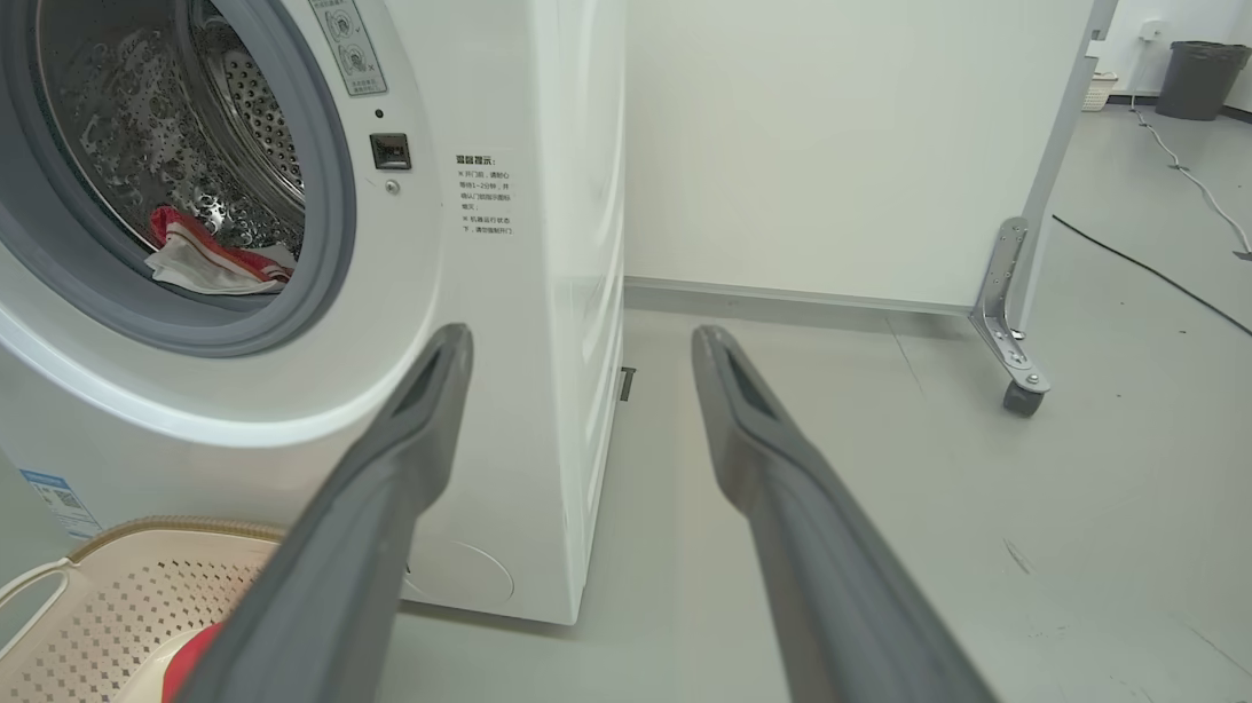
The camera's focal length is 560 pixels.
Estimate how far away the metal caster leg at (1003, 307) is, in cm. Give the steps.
Physical size ~ 25.3 cm
Endpoints: (995, 242), (1018, 413)
Size in pixels = sqrt((1018 - 995)**2 + (413 - 242)**2) = 173 px
Distance from the camera = focal length * physical size / size in pixels = 560 * 25.3 / 173 = 81.9 cm
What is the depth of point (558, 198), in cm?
32.1
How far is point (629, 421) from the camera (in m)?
0.80
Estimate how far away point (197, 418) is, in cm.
47.3
